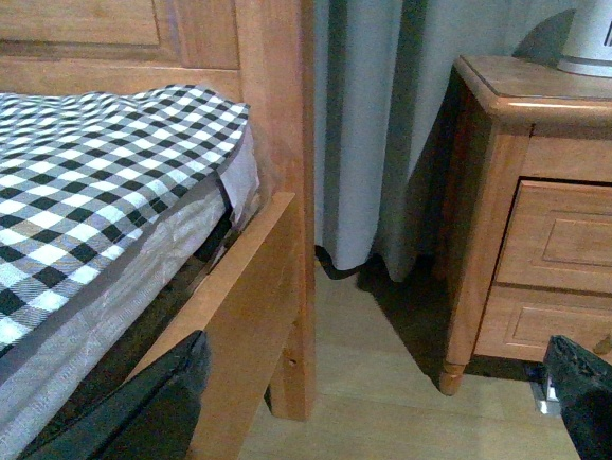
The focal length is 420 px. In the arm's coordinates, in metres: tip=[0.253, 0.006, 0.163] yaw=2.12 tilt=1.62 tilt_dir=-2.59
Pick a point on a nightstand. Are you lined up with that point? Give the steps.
Nightstand: at (499, 127)
Spot straight below the gripper: below the image
Offset right in the image ≈ 0.164 m
Offset up in the image ≈ 0.378 m
Image right, in the arm's axes = (cos(yaw), sin(yaw)) = (cos(2.12), sin(2.12)) = (-0.522, 0.853)
Image up, in the arm's axes = (-sin(yaw), cos(yaw)) = (-0.853, -0.522)
Move = offset right · image right + offset up · image up = 0.164 · (-0.522, 0.853) + 0.378 · (-0.853, -0.522) = (-0.408, -0.057) m
Target = tip + move = (0.253, 0.006) + (-0.408, -0.057) = (-0.155, -0.051) m
Distance to move = √((-0.408)² + (-0.057)²) = 0.412 m
Lined up (within 0.02 m)? 0.412 ≥ 0.02, so no
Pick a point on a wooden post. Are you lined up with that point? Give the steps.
Wooden post: at (279, 158)
Spot straight below the gripper: below the image
Offset right in the image ≈ -0.067 m
Offset up in the image ≈ 0.349 m
Image right, in the arm's axes = (cos(yaw), sin(yaw)) = (cos(2.12), sin(2.12)) = (-0.522, 0.853)
Image up, in the arm's axes = (-sin(yaw), cos(yaw)) = (-0.853, -0.522)
Move = offset right · image right + offset up · image up = -0.067 · (-0.522, 0.853) + 0.349 · (-0.853, -0.522) = (-0.263, -0.239) m
Target = tip + move = (0.253, 0.006) + (-0.263, -0.239) = (-0.010, -0.233) m
Distance to move = √((-0.263)² + (-0.239)²) = 0.355 m
Lined up (within 0.02 m)? 0.355 ≥ 0.02, so no
